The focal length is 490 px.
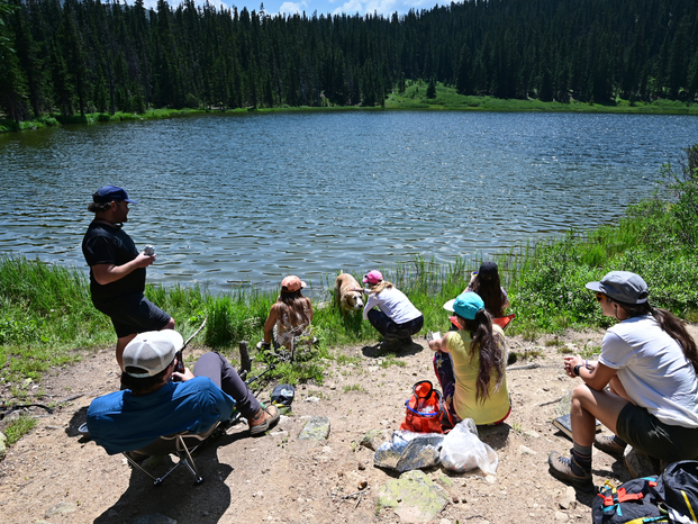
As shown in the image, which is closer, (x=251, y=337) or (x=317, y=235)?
(x=251, y=337)

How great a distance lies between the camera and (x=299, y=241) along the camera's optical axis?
17495mm

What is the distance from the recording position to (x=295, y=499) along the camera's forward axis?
447 cm

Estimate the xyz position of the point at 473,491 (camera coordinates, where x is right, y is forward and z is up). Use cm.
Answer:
(111, 425, -201)

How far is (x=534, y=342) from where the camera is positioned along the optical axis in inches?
309

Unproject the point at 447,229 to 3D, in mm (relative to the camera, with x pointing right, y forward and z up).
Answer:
(3735, 17907, 1213)

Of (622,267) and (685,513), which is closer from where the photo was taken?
(685,513)

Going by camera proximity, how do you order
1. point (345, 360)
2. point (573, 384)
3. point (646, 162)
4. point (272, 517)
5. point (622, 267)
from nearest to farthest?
point (272, 517) → point (573, 384) → point (345, 360) → point (622, 267) → point (646, 162)

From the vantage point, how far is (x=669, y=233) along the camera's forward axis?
12043 millimetres

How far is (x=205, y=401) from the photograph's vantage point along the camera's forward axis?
454cm

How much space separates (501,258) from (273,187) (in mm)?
16554

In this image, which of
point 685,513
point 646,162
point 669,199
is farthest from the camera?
point 646,162

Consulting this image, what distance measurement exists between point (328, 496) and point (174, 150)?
4364 cm

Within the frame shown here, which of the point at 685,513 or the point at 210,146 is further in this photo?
the point at 210,146

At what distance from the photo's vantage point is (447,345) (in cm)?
511

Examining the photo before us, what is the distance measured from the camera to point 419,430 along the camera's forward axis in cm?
521

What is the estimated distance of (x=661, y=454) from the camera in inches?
146

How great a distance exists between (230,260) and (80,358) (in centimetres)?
773

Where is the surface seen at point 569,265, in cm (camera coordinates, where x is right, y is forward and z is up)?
(488, 1033, -8)

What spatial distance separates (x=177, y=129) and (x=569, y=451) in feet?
220

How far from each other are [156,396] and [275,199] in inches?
810

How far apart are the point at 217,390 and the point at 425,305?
589 cm

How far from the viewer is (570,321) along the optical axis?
8463 mm
